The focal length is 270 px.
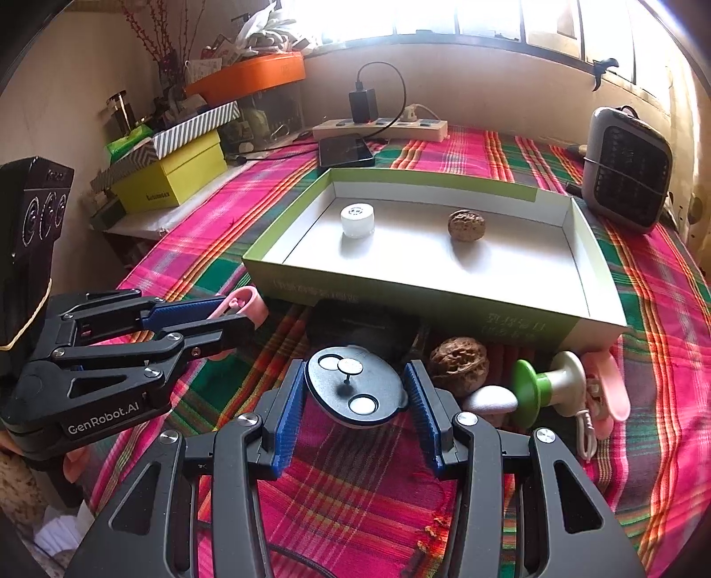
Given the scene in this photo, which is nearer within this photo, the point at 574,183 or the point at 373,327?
the point at 373,327

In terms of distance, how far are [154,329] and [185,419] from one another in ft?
0.20

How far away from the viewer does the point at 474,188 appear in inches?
8.45

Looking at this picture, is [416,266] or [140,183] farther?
[140,183]

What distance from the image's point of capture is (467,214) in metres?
0.19

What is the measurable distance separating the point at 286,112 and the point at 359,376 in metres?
0.65

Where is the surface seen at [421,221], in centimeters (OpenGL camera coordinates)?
(5.9, 6.7, -22.7)

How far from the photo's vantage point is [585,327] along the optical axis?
10.4 centimetres

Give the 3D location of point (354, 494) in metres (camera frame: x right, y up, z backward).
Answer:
(0.000, -0.090, -0.102)

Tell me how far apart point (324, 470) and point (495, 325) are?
4.42 inches

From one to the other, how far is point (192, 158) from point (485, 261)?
0.48 metres

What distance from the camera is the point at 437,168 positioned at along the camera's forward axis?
0.995 feet

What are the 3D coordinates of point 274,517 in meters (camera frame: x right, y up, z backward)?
(-0.038, -0.105, -0.096)

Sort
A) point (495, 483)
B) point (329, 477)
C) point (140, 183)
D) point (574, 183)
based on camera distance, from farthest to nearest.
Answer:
point (140, 183)
point (574, 183)
point (329, 477)
point (495, 483)

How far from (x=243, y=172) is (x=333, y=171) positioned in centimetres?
24.5

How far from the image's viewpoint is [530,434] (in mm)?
104

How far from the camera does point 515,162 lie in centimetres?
31.4

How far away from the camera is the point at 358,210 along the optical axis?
0.22 metres

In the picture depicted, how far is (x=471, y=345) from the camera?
116 millimetres

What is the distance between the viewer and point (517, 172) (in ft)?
0.95

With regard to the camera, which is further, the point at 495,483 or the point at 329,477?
the point at 329,477

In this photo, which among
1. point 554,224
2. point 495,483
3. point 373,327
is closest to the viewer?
point 495,483

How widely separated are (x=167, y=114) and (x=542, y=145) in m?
1.03
